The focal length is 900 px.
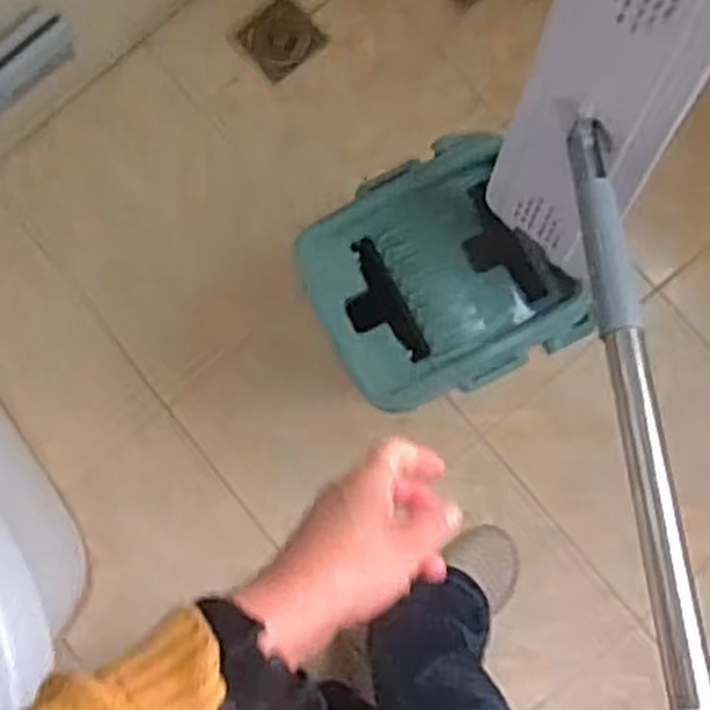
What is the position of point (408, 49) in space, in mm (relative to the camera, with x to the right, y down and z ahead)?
(68, -401, 1156)

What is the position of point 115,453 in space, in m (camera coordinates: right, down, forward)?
(-0.318, 0.129, 1.177)

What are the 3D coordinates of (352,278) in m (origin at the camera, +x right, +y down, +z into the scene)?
(-0.003, -0.071, 0.819)

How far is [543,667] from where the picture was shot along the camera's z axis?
1.126 metres

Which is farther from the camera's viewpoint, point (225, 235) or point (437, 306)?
point (225, 235)

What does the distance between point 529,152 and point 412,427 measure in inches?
19.20

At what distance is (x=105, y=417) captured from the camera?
3.874ft

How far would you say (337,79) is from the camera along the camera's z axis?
117.8 centimetres

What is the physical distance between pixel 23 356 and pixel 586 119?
82.8cm

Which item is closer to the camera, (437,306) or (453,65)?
(437,306)

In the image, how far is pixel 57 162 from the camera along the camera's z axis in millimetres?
1193

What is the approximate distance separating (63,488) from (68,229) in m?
0.345

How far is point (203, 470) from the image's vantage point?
3.897 feet

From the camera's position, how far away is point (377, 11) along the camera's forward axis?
1207 mm

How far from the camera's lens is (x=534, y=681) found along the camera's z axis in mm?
1128

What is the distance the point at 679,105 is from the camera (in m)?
0.592

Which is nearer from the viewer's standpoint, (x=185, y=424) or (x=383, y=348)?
(x=383, y=348)

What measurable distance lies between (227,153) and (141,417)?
0.373m

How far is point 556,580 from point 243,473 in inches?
16.41

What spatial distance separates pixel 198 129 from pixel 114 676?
3.162 feet

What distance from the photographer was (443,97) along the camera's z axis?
3.893 ft
